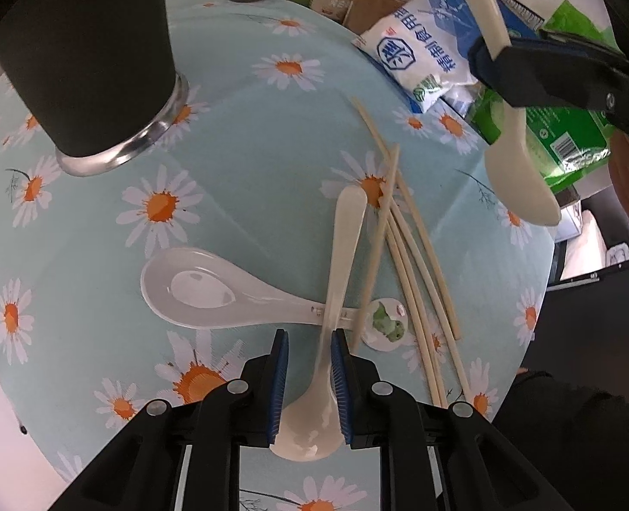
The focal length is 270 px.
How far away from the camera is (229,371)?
122 mm

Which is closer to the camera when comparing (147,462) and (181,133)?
(147,462)

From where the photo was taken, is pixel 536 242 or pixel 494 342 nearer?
pixel 494 342

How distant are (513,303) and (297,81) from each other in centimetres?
25.7

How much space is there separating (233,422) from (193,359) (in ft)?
0.230

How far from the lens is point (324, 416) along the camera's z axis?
113 millimetres

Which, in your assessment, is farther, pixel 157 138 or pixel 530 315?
pixel 530 315

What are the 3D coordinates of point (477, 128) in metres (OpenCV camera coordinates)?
(0.177, -0.142, 0.228)

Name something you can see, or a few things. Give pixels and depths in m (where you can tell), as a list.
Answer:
- white ceramic spoon [207,292]: 0.116 m
- cream spoon [340,264]: 0.143 m
- green package [569,130]
- daisy tablecloth [246,156]: 0.155 m

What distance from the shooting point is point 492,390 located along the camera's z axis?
154 millimetres

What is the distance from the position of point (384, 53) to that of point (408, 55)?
2.4 cm

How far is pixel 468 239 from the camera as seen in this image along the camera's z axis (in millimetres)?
180

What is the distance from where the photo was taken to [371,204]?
16.6cm

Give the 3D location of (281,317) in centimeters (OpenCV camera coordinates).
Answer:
(-1.6, 3.1, 13.0)

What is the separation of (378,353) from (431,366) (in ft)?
0.126

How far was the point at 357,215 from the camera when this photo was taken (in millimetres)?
152

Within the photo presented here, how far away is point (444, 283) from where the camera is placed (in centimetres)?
16.1

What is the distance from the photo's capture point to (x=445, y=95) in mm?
217
